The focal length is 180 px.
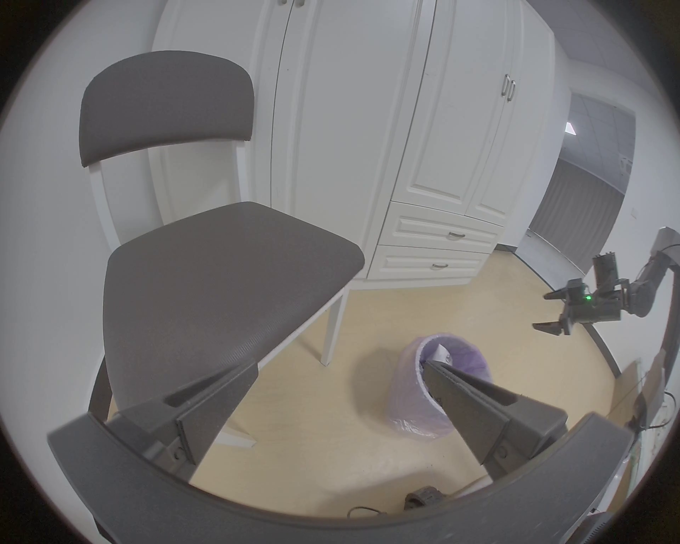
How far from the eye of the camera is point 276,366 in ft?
1.755

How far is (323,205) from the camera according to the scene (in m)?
0.578

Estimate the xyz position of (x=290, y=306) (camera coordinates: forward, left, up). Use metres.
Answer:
(0.196, 0.054, -0.037)

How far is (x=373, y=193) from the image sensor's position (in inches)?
22.88

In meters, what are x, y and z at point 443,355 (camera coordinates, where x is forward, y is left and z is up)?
(0.410, -0.268, -0.211)

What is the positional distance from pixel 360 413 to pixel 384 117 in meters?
0.872

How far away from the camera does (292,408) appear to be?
0.443 m

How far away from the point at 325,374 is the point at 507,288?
1.563 meters

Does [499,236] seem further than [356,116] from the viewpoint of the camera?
Yes

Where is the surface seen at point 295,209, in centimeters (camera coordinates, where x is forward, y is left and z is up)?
(56.7, 14.2, 20.4)

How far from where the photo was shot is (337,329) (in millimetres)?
453

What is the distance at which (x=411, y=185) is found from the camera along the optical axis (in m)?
0.584

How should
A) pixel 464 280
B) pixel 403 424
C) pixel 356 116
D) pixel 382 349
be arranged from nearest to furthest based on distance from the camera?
pixel 403 424 → pixel 356 116 → pixel 382 349 → pixel 464 280

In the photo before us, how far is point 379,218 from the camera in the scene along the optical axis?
64.8 cm

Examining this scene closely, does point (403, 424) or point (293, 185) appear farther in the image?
point (293, 185)

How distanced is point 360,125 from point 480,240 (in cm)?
84.1

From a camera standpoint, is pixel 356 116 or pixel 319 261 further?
pixel 356 116

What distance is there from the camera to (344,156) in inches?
19.23

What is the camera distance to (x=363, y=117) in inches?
16.54

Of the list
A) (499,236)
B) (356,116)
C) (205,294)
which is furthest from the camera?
(499,236)

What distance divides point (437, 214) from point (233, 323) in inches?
30.68

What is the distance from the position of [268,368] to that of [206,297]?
1.488 ft

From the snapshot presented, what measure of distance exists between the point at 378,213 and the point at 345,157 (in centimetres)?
22.8
